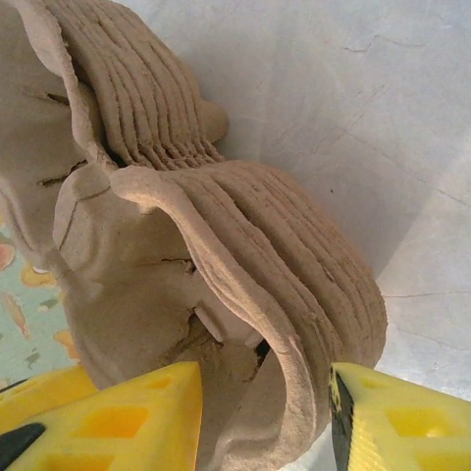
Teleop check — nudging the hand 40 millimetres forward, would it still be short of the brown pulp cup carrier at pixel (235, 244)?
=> No.
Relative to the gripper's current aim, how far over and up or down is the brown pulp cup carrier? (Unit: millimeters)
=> Left 8 millimetres, up 24 millimetres.
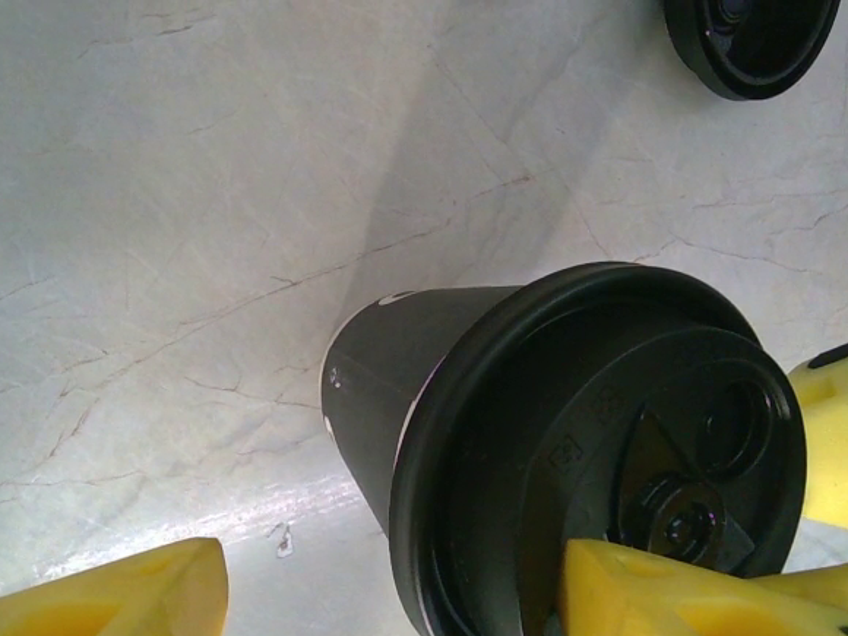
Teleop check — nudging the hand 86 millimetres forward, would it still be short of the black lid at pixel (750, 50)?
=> Yes.
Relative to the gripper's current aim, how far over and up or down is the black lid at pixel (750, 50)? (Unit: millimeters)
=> Right 147 millimetres, up 82 millimetres.
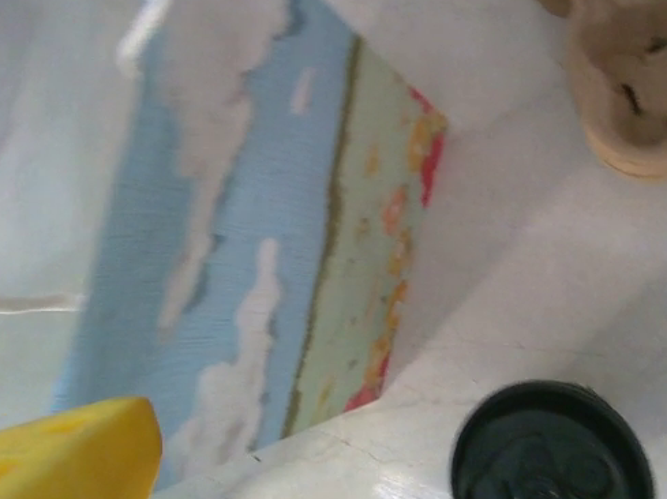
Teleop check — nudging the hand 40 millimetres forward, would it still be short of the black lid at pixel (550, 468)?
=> Yes.
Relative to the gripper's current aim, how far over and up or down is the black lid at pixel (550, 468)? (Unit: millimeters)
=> Right 55 millimetres, down 120 millimetres.
